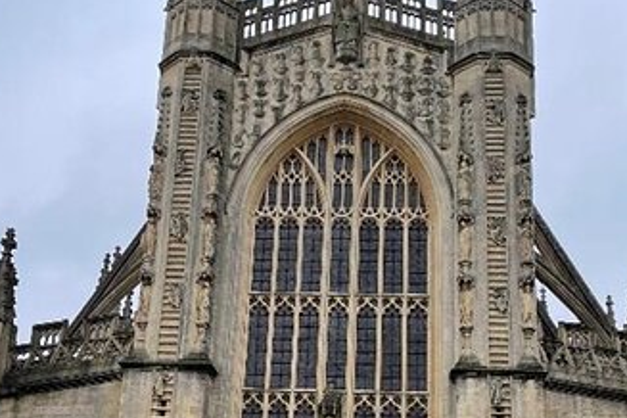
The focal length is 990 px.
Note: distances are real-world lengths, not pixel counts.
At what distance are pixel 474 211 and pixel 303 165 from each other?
5029 mm

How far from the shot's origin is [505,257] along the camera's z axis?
24.4 m

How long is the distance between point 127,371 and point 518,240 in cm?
1017

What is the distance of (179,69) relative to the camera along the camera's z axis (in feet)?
89.6

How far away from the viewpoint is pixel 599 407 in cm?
2413

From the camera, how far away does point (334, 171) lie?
27.2m

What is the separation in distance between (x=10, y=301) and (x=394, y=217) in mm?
10564

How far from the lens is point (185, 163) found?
85.4 ft

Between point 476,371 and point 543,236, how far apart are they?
7.08 m

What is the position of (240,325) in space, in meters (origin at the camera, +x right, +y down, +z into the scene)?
(-1.86, 2.97, 25.17)

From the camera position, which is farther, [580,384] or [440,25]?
[440,25]

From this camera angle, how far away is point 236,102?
90.2ft

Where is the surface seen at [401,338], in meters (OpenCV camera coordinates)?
(2.25, 3.29, 24.97)

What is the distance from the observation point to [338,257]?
26.2 meters

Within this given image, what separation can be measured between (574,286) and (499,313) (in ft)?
16.6

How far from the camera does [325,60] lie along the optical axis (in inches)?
1101

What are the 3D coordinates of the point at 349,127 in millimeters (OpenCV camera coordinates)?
(1016, -2239, 27667)

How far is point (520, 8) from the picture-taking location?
2814cm

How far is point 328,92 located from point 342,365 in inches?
298
